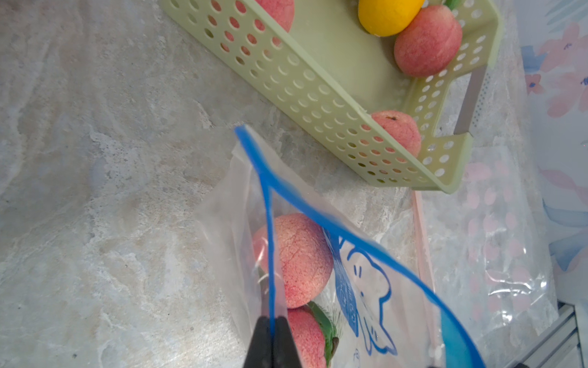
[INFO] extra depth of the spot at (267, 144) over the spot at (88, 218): 2.7 in
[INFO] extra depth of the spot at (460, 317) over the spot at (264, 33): 7.3 in
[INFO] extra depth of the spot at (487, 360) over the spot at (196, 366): 7.3 in
